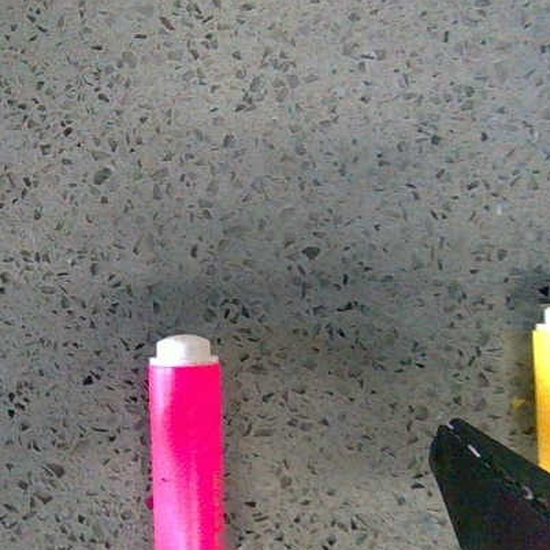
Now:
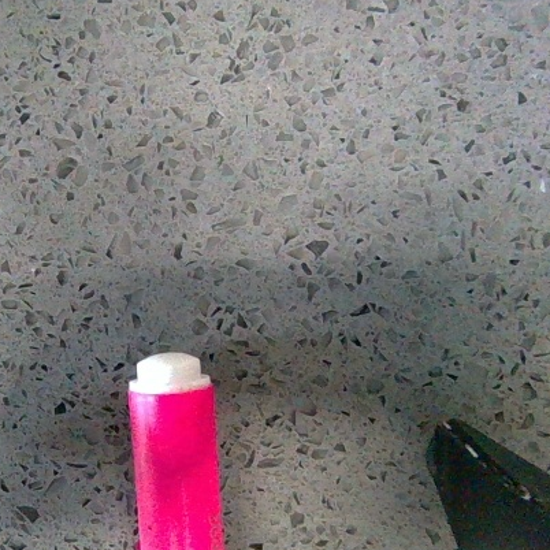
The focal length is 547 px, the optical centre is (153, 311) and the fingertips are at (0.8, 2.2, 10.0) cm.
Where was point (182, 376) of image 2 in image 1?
[194, 355]
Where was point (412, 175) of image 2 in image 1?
[392, 196]
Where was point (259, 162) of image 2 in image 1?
[265, 178]
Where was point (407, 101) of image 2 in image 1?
[390, 134]
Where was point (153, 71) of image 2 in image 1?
[179, 98]
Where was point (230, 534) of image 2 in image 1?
[229, 492]
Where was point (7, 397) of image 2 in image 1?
[42, 369]
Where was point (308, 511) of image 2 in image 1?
[295, 474]
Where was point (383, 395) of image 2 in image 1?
[362, 378]
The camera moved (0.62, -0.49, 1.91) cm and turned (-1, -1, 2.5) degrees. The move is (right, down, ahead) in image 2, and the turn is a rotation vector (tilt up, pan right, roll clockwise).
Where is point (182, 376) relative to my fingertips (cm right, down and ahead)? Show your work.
In image 1: (194, 355)
Lens distortion: small
With the camera's turn undone = (194, 355) rotated by (1, 1, -2.5) degrees = (205, 343)
Parallax in y = 343 - 376 = -33 px
Pixels from centre = 343 - 311 = 32 px
Depth = (focal length * move down - pixels from centre * move ahead) / parallax = (547 * (-0.49) - 32 * 1.91) / (-33) = (-268.03 - 61.12) / (-33) = -329.15 / (-33) = 10.0 cm
Right of the camera = (x - centre x) * depth / focal length = (182 - 153) * 10.0 / 547 = 0.5 cm
Down from the camera = (y - centre y) * depth / focal length = (376 - 311) * 10.0 / 547 = 1.2 cm
From the fingertips = (right, down, depth) - fingertips = (0.5, 1.2, 10.0) - (0.8, 2.2, 10.0) = (-0.3, -1.0, 0.0) cm
If I closed now, would that point be between the fingertips? yes
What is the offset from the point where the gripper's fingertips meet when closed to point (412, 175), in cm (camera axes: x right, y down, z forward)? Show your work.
In image 1: (392, 196)
Lens distortion: small
With the camera's turn undone = (392, 196) rotated by (1, 1, -2.5) degrees = (399, 174)
Parallax in x = 399 - 412 = -13 px
Pixels from centre = 399 - 153 = 246 px
Depth = (focal length * move right - pixels from centre * move ahead) / parallax = (547 * 0.62 - 246 * 1.91) / (-13) = (339.14 - 469.86) / (-13) = -130.72 / (-13) = 10.1 cm
Right of the camera = (x - centre x) * depth / focal length = (412 - 153) * 10.1 / 547 = 4.8 cm
Down from the camera = (y - centre y) * depth / focal length = (175 - 311) * 10.1 / 547 = -2.5 cm
From the fingertips = (right, down, depth) - fingertips = (4.8, -2.5, 10.1) - (0.8, 2.2, 10.0) = (4.0, -4.7, 0.1) cm
If I closed now, would that point be between the fingertips? no
